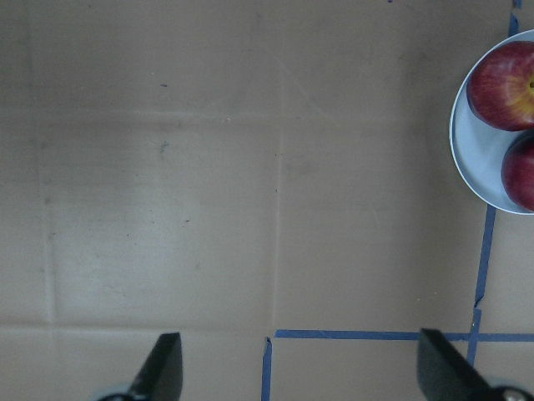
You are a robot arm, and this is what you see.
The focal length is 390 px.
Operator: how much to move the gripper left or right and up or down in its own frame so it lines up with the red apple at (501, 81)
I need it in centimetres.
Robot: To center the red apple at (501, 81) on the tool axis, the gripper moves 18.9 centimetres to the right and 14.0 centimetres up.
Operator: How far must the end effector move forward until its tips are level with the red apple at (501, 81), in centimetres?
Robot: The axial distance from the jaws to the red apple at (501, 81) is 19.1 centimetres.
